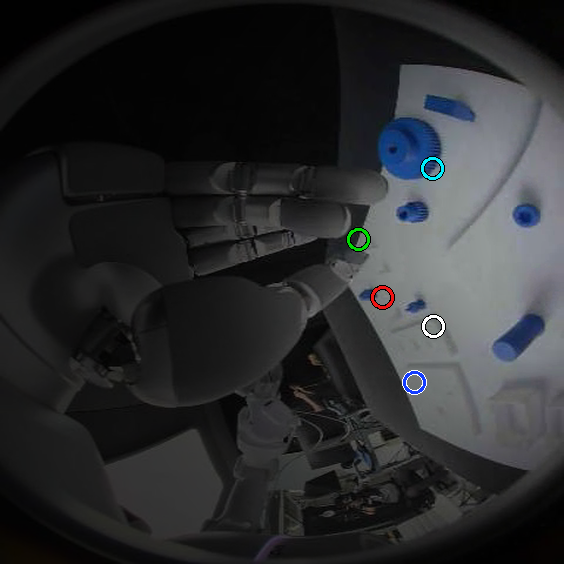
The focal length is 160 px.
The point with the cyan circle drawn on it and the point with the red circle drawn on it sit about 20.7 centimetres from each other.
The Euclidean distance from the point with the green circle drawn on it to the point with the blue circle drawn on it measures 27.0 centimetres.
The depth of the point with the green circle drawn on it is 26.5 centimetres.
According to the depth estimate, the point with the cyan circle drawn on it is 9.2 centimetres from the camera.
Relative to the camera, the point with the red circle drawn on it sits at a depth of 25.0 centimetres.
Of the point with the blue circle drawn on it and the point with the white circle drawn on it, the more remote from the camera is the point with the blue circle drawn on it.
